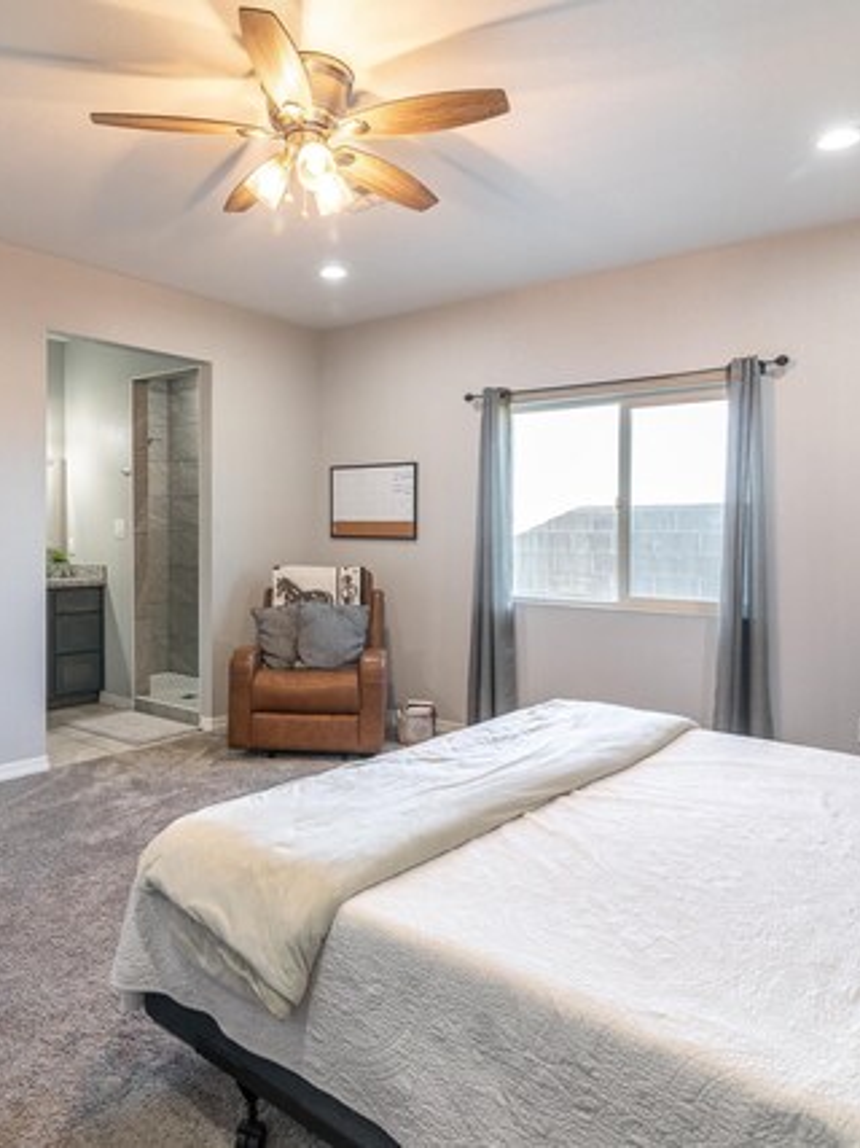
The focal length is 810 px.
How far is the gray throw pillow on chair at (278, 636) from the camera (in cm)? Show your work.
Endpoints: (275, 605), (275, 668)
Real span ≈ 35.4 cm
Span in pixels = 668 - 605 = 63 px
Distance = focal length × real span / span in pixels = 810 × 35.4 / 63 = 455.1 cm
